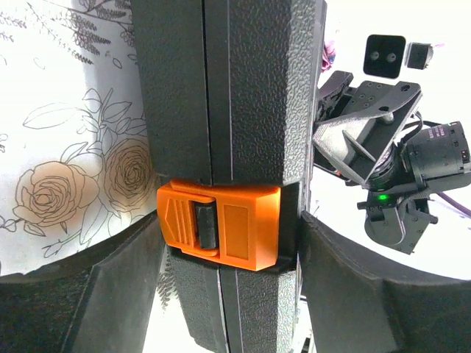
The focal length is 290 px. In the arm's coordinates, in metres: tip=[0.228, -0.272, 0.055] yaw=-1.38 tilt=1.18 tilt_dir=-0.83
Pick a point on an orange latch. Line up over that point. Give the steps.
Orange latch: at (247, 209)
Going straight down, the gripper lands at: (157, 198)
Error right in the image: about -0.027 m (measured parallel to the ground, though from here the point appears right of the landing spot)
Error up in the image: about 0.020 m (measured parallel to the ground, though from here the point appears below the landing spot)
Image right, in the arm's axes = (cos(yaw), sin(yaw)) = (cos(-1.38), sin(-1.38)) = (0.190, -0.982)
Image up, in the arm's axes = (-sin(yaw), cos(yaw)) = (0.982, 0.190)
Move = error right * image right + error up * image up = -0.027 * (0.190, -0.982) + 0.020 * (0.982, 0.190) = (0.015, 0.030) m
New position = tip + move = (0.228, -0.272) + (0.015, 0.030) = (0.243, -0.242) m
Length of the move = sqrt(0.015^2 + 0.030^2) = 0.034 m
Already lined up (within 0.02 m)? 0.034 >= 0.02, so no
